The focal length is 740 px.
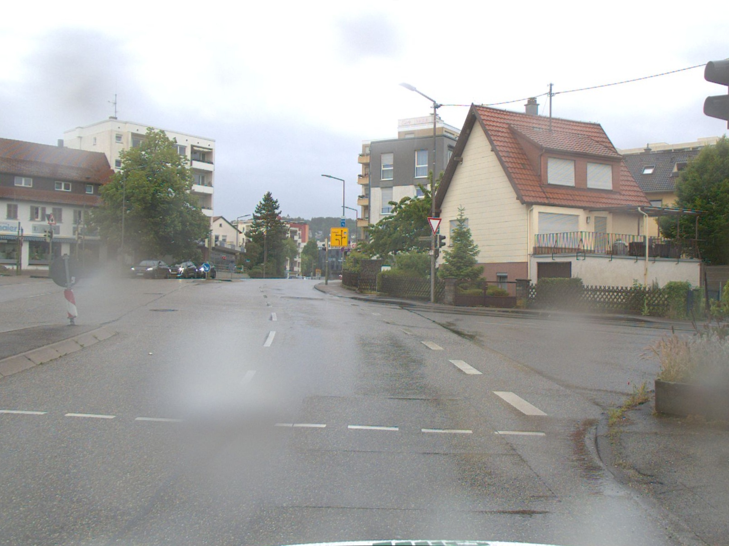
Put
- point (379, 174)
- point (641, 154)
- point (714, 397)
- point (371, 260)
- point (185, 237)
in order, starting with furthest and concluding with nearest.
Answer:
1. point (185, 237)
2. point (379, 174)
3. point (641, 154)
4. point (371, 260)
5. point (714, 397)

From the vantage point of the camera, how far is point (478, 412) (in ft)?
26.0

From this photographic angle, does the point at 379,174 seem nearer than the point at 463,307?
No

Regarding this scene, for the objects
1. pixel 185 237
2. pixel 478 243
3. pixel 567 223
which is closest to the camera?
pixel 567 223

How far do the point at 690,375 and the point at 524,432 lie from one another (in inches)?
72.3

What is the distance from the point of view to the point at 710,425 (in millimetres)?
6703

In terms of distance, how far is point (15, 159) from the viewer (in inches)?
2973

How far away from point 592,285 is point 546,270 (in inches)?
95.6

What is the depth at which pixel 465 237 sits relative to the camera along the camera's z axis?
32.3m

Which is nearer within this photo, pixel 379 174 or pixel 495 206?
pixel 495 206

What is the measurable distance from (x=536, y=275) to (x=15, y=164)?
2408 inches

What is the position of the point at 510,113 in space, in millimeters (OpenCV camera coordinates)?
(7303, -7560, 36391)

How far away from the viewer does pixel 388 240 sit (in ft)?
137

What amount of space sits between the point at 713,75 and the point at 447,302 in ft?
83.5

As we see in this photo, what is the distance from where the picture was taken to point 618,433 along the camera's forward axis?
21.6 ft

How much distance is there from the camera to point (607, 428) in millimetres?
7132

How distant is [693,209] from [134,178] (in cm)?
5035

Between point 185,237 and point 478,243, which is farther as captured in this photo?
point 185,237

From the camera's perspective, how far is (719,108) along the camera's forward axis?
229 inches

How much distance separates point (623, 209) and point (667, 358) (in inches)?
1094

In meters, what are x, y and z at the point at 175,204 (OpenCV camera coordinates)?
(-18.55, -6.40, 73.15)

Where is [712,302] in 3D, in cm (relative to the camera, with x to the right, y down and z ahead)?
(401, 33, 833)

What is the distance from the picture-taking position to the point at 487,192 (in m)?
35.3
